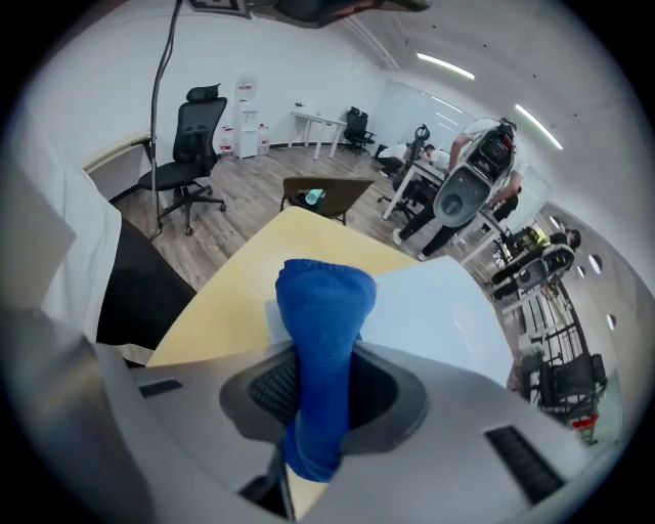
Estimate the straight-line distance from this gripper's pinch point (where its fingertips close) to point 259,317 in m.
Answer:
0.112

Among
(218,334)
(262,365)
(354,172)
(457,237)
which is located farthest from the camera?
(354,172)

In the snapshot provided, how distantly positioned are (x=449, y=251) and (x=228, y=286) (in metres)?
2.602

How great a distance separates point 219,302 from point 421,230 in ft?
7.892

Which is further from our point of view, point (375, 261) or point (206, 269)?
point (206, 269)

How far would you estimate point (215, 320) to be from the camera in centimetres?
16.1

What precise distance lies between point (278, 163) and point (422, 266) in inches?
107.40

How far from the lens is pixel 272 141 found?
2.492 metres

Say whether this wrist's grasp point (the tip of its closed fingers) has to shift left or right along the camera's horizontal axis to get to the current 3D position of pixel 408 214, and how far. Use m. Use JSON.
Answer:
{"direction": "right", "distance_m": 1.103}

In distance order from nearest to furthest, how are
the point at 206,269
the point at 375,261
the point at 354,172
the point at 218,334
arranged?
1. the point at 218,334
2. the point at 375,261
3. the point at 206,269
4. the point at 354,172

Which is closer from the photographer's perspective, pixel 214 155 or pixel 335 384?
pixel 335 384

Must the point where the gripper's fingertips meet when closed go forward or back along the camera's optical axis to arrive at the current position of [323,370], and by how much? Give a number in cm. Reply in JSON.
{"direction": "back", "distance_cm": 2.8}

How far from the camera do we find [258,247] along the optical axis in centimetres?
24.5

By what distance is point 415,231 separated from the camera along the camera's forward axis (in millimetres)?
1481

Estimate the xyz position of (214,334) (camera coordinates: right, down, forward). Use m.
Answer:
(-0.140, 0.086, 0.151)

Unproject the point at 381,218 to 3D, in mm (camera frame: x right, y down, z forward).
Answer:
(656, -577, 1891)

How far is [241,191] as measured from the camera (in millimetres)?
1500

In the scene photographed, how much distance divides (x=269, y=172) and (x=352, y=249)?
2.232 metres

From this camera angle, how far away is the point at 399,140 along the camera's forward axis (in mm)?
3530

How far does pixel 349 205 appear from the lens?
0.929 meters

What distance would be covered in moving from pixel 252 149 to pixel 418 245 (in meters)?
2.925

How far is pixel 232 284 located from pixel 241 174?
2226 millimetres

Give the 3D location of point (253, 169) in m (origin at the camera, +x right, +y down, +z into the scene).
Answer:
(-1.101, -1.348, 1.880)

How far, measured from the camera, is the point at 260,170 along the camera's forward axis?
6.245 feet

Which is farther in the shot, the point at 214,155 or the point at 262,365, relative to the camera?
the point at 214,155

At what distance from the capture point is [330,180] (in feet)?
2.157

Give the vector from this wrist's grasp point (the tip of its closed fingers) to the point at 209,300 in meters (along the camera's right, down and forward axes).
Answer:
(-0.154, -0.004, 0.066)
